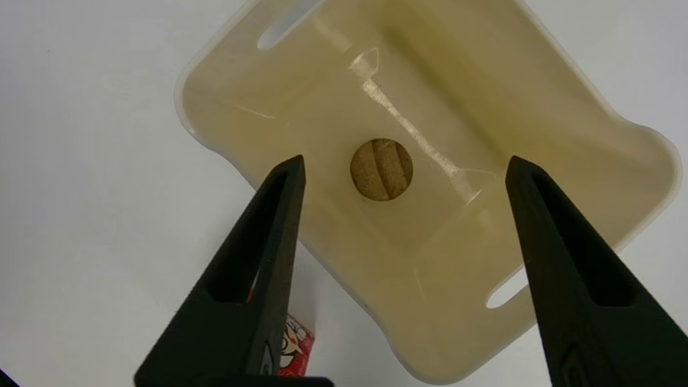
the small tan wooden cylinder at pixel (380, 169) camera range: 0.24 meters
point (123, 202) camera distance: 0.25 meters
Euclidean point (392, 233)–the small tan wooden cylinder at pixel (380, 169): 0.04 meters
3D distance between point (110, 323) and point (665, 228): 0.33 meters
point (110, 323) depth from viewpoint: 0.26 meters
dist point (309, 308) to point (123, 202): 0.12 meters
